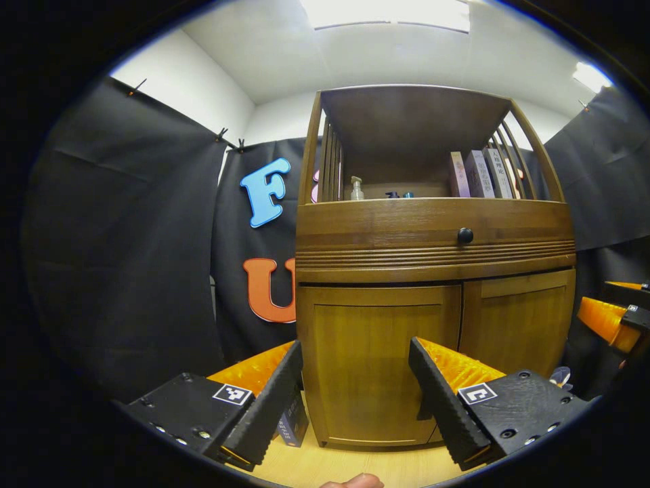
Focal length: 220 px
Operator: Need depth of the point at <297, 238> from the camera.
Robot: Its depth is about 34.9 cm.
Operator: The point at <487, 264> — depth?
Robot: 26.1 cm, roughly.
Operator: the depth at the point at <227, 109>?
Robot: Its depth is about 138.3 cm.
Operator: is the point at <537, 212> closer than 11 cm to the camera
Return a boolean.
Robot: false
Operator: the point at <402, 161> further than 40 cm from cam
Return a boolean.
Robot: true
